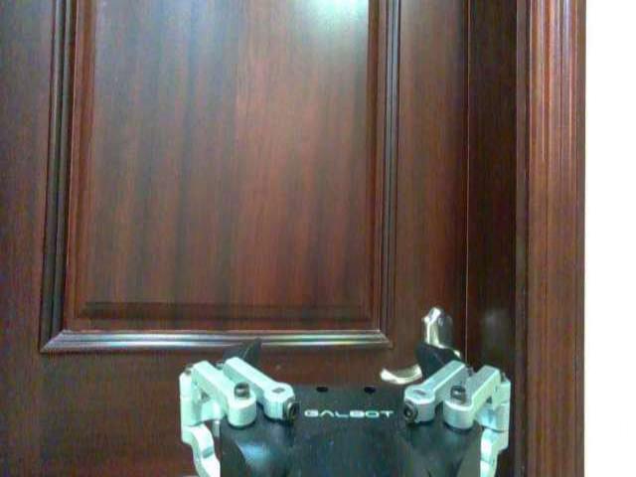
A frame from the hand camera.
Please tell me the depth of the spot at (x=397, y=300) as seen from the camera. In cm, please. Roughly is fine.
That's 46 cm.
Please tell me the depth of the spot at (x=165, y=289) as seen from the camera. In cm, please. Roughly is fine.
That's 41 cm.
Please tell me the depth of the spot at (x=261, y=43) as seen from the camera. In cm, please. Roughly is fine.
That's 45 cm.
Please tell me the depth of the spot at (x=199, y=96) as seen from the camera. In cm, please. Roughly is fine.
That's 43 cm.
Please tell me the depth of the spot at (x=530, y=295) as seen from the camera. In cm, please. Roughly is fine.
That's 38 cm.
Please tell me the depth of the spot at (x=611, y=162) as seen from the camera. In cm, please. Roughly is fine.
That's 42 cm.
